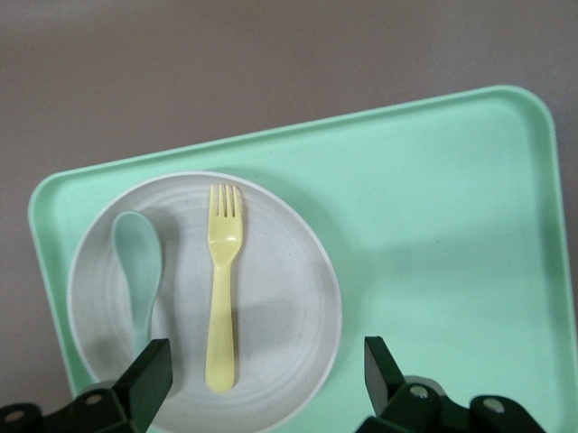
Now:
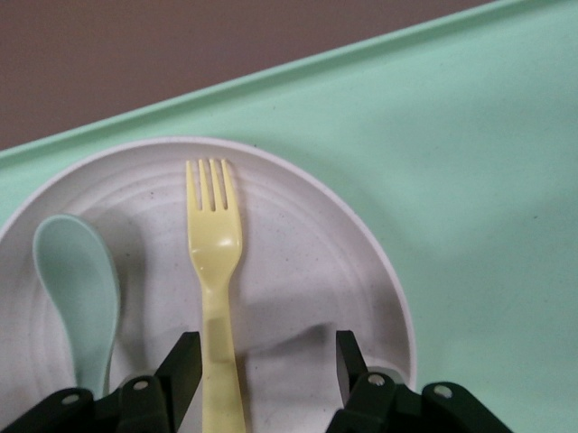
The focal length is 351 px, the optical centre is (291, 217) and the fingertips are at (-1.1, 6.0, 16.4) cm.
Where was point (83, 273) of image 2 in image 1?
[140, 250]
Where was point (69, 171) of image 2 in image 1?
[138, 186]
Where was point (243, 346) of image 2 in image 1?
[237, 304]
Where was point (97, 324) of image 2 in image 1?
[147, 282]
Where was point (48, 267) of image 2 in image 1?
[120, 244]
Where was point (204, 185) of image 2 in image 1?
[221, 200]
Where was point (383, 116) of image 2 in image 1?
[343, 164]
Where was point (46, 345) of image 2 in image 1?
[111, 291]
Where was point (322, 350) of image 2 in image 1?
[288, 313]
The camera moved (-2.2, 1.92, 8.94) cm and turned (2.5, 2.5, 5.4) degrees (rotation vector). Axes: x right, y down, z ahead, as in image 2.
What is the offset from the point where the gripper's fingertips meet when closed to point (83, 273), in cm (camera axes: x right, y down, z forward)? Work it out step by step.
Match in image 1: (140, 250)
Lens distortion: small
Corrected for the turn = (140, 250) rotated by (-2.5, -2.5, -5.4) degrees = (125, 282)
Shift in x = 125 - 83 = 42 px
Pixels from centre = 125 - 291 = -166 px
Depth = (focal length × move right - pixels from centre × move ahead) / shift = (351 × (-2.2) - (-166) × 8.94) / 42 = (-772.2 - (-1484.04)) / 42 = 711.84 / 42 = 16.9 cm
Right of the camera = (x - centre x) × depth / focal length = (83 - 291) × 16.9 / 351 = -10.0 cm
Down from the camera = (y - centre y) × depth / focal length = (273 - 217) × 16.9 / 351 = 2.7 cm
Offset = (right, down, depth) - fingertips = (-10.0, 2.7, 16.9) - (-1.1, 6.0, 16.4) = (-8.9, -3.3, 0.5) cm
If I closed now, would that point be between the fingertips? no
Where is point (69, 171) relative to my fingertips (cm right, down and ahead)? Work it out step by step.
Match in image 1: (138, 186)
Lens distortion: small
Corrected for the turn = (138, 186) rotated by (-2.5, -2.5, -5.4) degrees = (118, 216)
Shift in x = 118 - 69 = 49 px
Pixels from centre = 118 - 291 = -173 px
Depth = (focal length × move right - pixels from centre × move ahead) / shift = (351 × (-2.2) - (-173) × 8.94) / 49 = (-772.2 - (-1546.62)) / 49 = 774.42 / 49 = 15.8 cm
Right of the camera = (x - centre x) × depth / focal length = (69 - 291) × 15.8 / 351 = -10.0 cm
Down from the camera = (y - centre y) × depth / focal length = (171 - 217) × 15.8 / 351 = -2.1 cm
Offset = (right, down, depth) - fingertips = (-10.0, -2.1, 15.8) - (-1.1, 6.0, 16.4) = (-8.9, -8.1, -0.6) cm
If I closed now, would that point be between the fingertips? no
